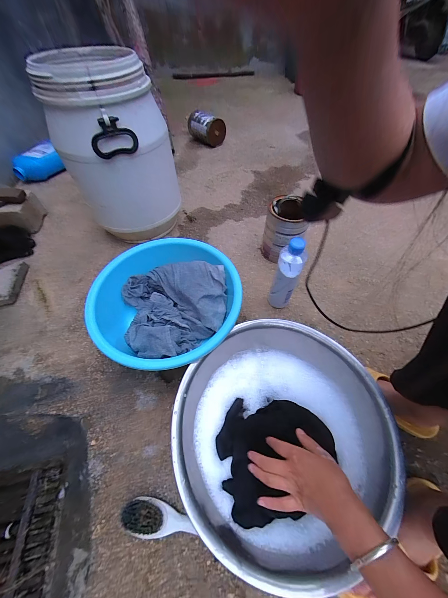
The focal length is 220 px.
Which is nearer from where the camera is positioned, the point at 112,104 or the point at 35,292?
the point at 112,104

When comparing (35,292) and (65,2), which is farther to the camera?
(65,2)

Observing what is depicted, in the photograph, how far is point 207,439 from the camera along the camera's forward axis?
0.413m

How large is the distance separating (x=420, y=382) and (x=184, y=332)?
1.430 feet

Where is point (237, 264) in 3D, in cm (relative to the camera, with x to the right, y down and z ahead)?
(4.5, -11.3, 71.1)

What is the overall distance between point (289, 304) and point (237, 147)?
104.5 cm

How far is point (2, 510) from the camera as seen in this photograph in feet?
1.412

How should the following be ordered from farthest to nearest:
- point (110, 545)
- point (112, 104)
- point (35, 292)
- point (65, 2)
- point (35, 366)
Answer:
point (65, 2), point (35, 292), point (35, 366), point (112, 104), point (110, 545)

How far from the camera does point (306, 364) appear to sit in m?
0.495

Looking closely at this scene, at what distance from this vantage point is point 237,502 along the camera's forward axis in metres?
0.346

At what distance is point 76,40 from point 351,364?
8.576ft

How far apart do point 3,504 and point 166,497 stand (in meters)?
0.343

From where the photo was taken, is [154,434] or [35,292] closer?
[154,434]

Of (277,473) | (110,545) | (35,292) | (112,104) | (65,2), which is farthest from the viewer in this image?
(65,2)

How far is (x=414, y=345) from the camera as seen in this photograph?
55.2 centimetres

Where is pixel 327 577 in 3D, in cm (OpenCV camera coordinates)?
(13.6, 36.6, 28.5)

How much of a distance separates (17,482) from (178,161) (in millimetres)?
1274

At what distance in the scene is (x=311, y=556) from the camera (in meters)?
0.309

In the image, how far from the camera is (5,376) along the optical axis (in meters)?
0.515

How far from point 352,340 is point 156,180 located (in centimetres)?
69.8

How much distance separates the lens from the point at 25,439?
47.5 cm

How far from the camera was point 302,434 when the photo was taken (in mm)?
353

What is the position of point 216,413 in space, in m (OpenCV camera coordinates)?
(-0.016, 0.234, 0.444)
